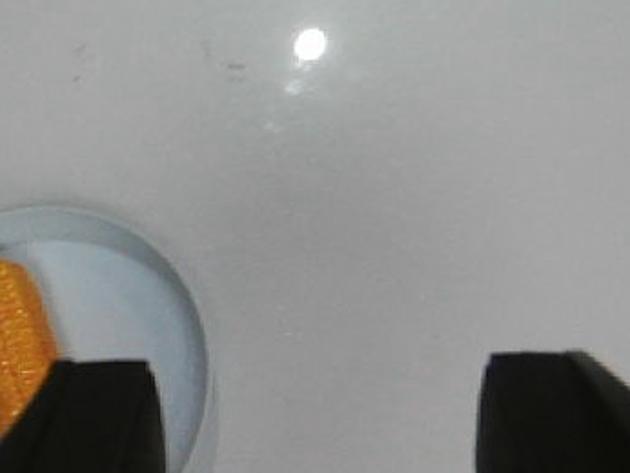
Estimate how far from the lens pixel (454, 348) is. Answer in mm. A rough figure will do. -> 467 millimetres.
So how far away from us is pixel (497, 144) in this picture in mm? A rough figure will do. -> 499 millimetres.
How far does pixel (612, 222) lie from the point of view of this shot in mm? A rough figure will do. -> 485 millimetres.
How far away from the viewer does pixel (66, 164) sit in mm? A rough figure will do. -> 499 millimetres.
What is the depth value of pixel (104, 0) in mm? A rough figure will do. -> 528 millimetres.
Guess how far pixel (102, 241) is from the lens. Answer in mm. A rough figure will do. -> 484 millimetres.
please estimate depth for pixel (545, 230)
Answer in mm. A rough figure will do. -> 484 millimetres.
